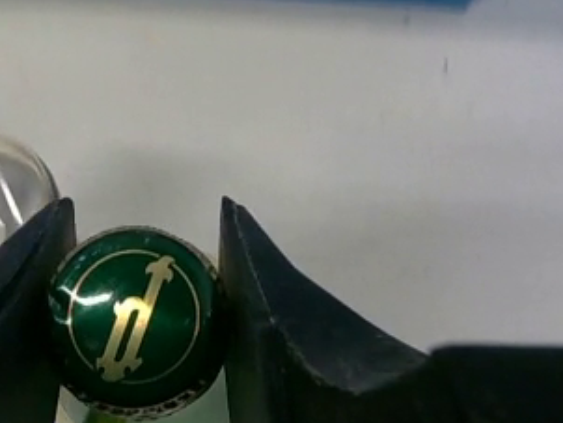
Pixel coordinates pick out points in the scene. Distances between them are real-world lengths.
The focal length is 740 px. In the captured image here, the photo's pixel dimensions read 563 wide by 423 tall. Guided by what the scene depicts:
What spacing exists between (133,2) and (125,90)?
56mm

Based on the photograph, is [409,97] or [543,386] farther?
[409,97]

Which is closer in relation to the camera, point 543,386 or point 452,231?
point 543,386

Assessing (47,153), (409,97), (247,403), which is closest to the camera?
(247,403)

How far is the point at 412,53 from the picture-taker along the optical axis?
0.428 metres

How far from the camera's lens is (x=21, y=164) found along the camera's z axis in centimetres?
23.8

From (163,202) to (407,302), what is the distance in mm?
135

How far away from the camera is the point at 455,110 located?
1.385 feet

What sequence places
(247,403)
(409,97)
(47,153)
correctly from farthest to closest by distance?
(409,97), (47,153), (247,403)

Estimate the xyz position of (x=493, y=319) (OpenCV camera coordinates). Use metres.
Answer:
(0.105, 0.053, 0.397)

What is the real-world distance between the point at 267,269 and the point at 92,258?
2.8cm

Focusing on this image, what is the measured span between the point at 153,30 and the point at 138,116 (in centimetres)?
5.4

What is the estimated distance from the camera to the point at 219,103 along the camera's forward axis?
40.5cm

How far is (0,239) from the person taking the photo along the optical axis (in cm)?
23.1

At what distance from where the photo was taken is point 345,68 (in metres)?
0.420

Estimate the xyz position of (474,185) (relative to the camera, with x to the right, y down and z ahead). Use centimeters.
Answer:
(10.2, -1.5, 41.3)

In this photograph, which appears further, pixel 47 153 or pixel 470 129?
pixel 470 129

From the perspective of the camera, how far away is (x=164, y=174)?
392 mm

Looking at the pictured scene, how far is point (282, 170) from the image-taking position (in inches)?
15.77

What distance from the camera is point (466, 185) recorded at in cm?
41.2

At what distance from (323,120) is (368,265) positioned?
0.082m

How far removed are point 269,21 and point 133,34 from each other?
3.13 inches

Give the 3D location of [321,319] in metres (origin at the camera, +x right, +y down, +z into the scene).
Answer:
(0.004, 0.012, 0.089)
